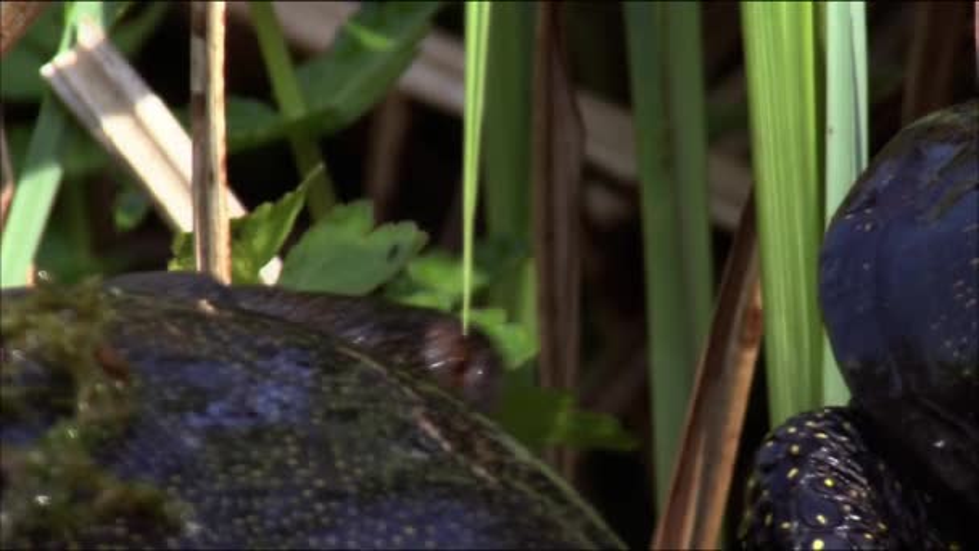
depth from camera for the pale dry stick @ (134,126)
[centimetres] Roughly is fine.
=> 81
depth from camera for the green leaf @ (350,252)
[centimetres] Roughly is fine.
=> 78
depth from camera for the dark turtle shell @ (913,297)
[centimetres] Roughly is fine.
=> 65
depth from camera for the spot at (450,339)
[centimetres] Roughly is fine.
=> 65
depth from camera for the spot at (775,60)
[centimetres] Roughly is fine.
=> 76
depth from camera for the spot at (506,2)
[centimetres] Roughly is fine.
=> 89
